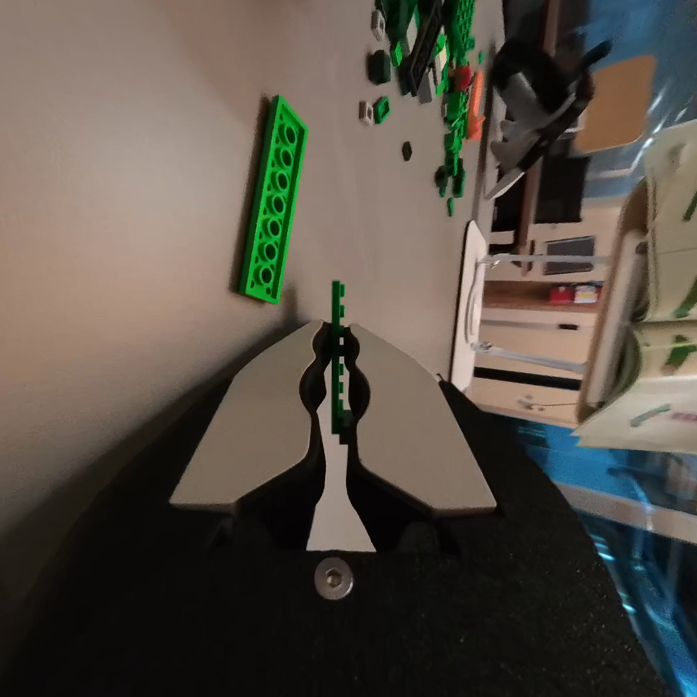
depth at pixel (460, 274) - 40.9 cm
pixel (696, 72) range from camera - 298.0 cm
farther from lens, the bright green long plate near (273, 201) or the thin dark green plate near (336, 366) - the thin dark green plate
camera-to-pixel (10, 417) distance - 5.9 cm
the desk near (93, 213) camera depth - 6.8 cm
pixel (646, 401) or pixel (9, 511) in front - pixel (9, 511)
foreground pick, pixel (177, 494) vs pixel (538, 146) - pixel (177, 494)
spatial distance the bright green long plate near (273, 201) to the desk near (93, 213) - 5.3 cm
